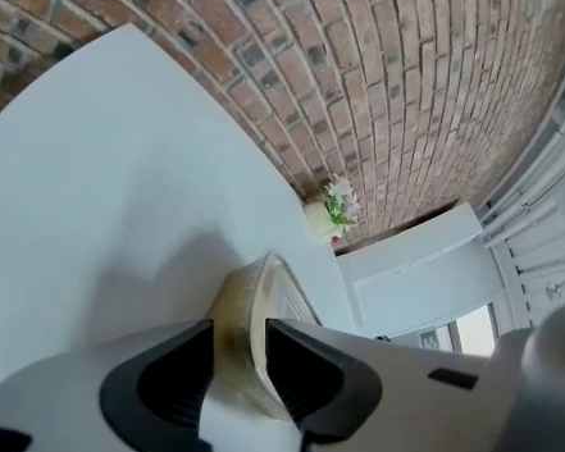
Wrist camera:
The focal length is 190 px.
Operator: How far from the point at (291, 123) is the point at (392, 293) in inches? Return JSON.
Robot: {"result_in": 62.3}
Operator: How far from the point at (328, 73) is the point at (172, 215) in inches? Return JSON.
Robot: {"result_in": 17.0}
Operator: How far from the point at (92, 251) is the point at (158, 167) in inches? Return JSON.
Robot: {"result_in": 3.9}
Operator: Does the point at (158, 167) lie farther from the camera than the point at (392, 293)? Return JSON.
Robot: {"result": false}
Operator: Compute the depth of the point at (328, 73) in camera coordinates. Use inches. Return JSON.
Robot: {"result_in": 14.1}
Operator: Say whether the point at (168, 186) is located less than 4 inches from the camera that shot this. Return JSON.
Robot: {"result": false}
Operator: Compare the depth of the point at (291, 123) and the point at (172, 215). Which is farther? Return JSON.
Robot: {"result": "point at (291, 123)"}
